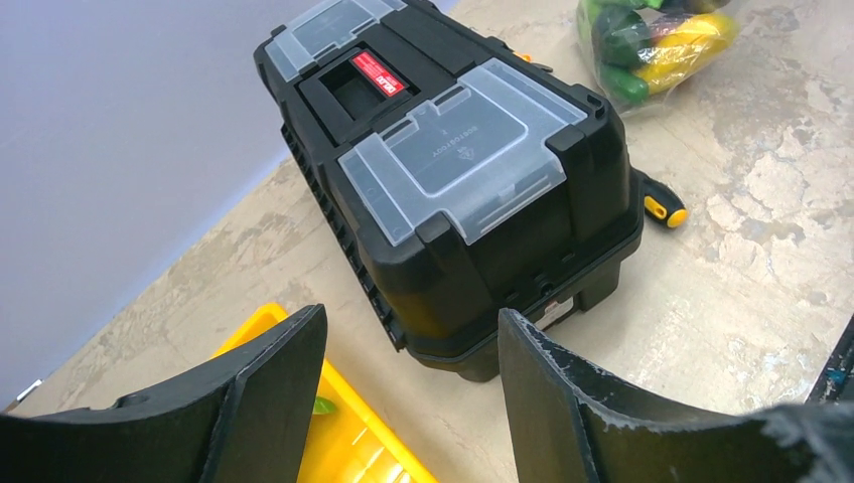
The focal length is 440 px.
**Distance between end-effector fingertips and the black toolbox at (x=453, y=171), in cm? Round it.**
14

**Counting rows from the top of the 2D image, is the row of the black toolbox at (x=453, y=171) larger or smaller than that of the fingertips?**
smaller

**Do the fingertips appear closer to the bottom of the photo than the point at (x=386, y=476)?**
no

